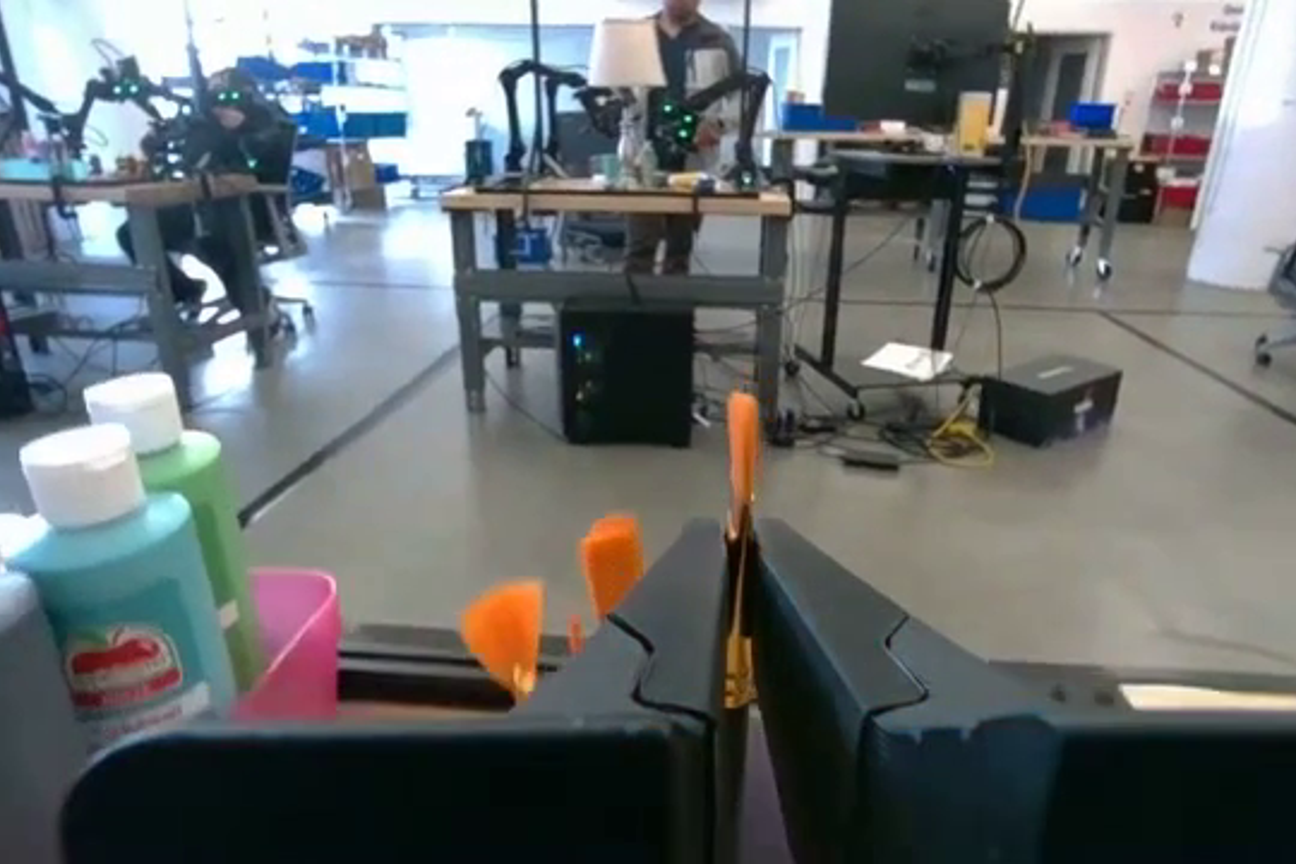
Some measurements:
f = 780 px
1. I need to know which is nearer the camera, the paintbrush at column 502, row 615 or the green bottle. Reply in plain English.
Checking the paintbrush at column 502, row 615 against the green bottle, the one with less depth is the paintbrush.
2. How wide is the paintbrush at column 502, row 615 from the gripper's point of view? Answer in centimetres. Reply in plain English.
To fit around the paintbrush at column 502, row 615, the fingers should spread 1.5cm.
